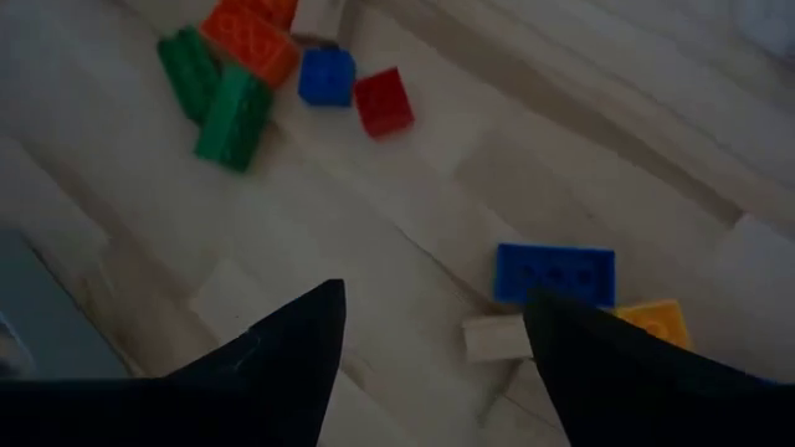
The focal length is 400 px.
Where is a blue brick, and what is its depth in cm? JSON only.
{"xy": [573, 272], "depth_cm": 22.6}
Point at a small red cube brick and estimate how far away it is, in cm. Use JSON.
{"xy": [379, 92], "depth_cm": 25.7}
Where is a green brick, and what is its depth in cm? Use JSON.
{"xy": [236, 119], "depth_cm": 25.8}
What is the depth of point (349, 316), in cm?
26.0
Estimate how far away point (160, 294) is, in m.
0.280
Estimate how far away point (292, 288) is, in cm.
26.8
